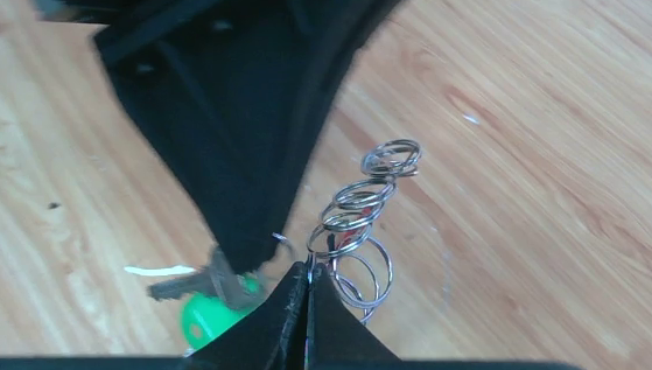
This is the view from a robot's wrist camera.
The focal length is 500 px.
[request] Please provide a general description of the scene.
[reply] The view looks down at a surface with a wood-grain finish, on which a few small items rest. Black gripper parts occupy the foreground, close to a coil of shiny metal wire. Some of the image is blurred.
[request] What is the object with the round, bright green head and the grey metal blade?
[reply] A key.
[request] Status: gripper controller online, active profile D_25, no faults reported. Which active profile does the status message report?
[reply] The status message reports the active profile as D_25.
[request] Checking: how far is the green-headed key at pixel (212,304) from my camera right now? (Unit: cm) Spell it out.
[reply] nineteen centimetres
[request] So is pixel (468,123) further from the camera than 20 centimetres, would you say? Write 1 for yes and 0 for no.
[reply] 1
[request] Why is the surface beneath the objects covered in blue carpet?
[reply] The surface is not covered in blue carpet; it has a light brown wood-grain finish.
